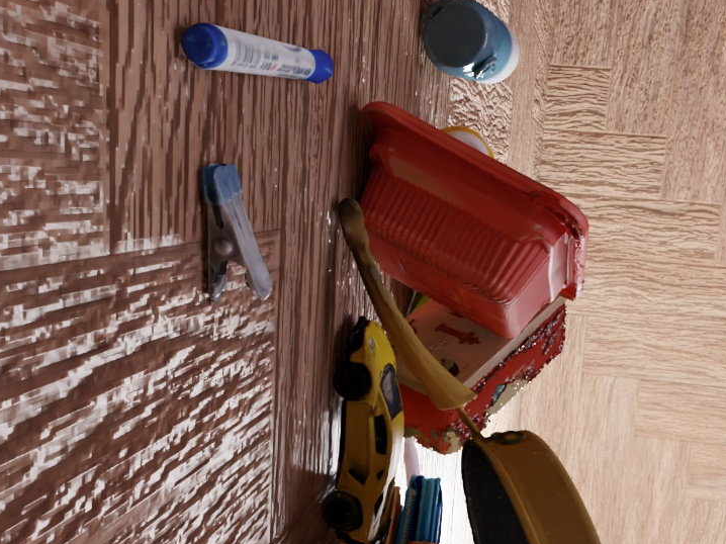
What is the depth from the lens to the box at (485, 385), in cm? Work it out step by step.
Opposite edges: (399, 362), (550, 362)
Real span across the view ~ 11.6 cm
Apparent span = 550 - 399 = 151 px
Focal length ~ 930 px
Distance from the camera = focal length * real span / apparent span = 930 * 11.6 / 151 = 71.4 cm
